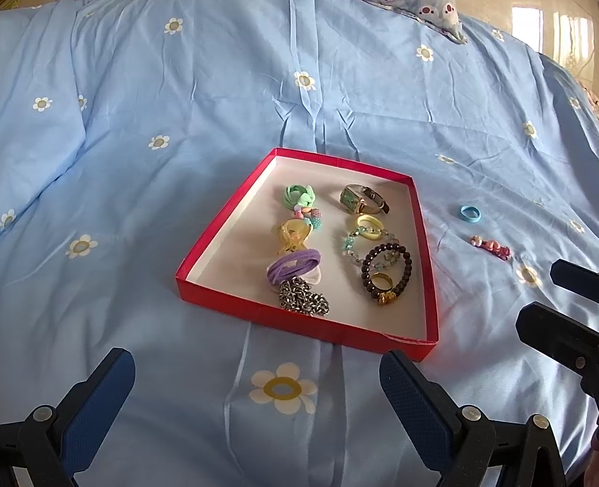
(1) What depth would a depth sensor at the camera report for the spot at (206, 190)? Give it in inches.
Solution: 15.8 in
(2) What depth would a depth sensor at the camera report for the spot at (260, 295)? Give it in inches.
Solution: 9.5 in
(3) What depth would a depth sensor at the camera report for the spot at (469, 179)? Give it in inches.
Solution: 18.1 in
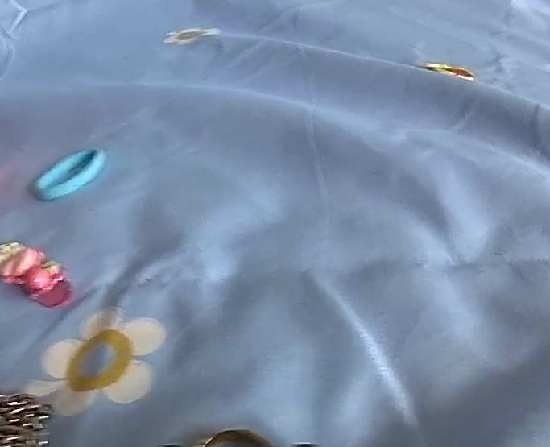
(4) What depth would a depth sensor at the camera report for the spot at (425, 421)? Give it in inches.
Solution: 4.6 in
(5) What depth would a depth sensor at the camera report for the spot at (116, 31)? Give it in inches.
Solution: 16.7 in
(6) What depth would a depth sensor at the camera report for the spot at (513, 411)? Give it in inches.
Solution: 4.4 in
